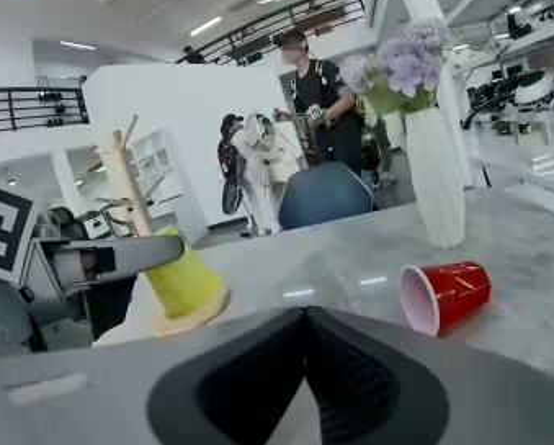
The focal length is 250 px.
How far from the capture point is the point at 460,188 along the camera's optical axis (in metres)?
0.290

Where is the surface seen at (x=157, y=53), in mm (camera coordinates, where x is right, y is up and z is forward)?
(-3720, 4858, 6064)

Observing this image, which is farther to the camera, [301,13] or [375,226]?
[301,13]

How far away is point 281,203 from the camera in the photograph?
1.193 metres

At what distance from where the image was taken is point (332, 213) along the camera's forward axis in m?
1.093

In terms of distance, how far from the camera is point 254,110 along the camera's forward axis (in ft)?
11.229

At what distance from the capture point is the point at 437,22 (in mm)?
195

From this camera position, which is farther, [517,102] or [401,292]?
[517,102]

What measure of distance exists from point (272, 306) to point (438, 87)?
8.425 ft

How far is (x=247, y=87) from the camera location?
3329 mm

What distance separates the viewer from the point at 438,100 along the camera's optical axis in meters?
1.921

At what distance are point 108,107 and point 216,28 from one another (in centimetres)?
450.9

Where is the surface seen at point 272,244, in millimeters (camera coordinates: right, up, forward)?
(-13, -57, 638)

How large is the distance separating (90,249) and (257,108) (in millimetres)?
3648

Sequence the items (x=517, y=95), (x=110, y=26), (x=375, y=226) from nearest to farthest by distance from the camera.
(x=375, y=226) < (x=517, y=95) < (x=110, y=26)

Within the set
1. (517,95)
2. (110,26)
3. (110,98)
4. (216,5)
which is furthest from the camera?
(216,5)

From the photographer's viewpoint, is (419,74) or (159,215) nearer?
(419,74)

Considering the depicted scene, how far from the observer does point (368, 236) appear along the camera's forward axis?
1.572 ft

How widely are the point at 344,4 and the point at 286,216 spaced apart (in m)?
5.059

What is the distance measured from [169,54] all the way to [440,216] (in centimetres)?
877.5

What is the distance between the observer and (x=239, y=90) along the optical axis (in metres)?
3.369

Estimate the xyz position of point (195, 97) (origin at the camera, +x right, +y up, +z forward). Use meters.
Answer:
(-1.333, 1.922, 3.537)

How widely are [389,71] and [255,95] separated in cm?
355.4
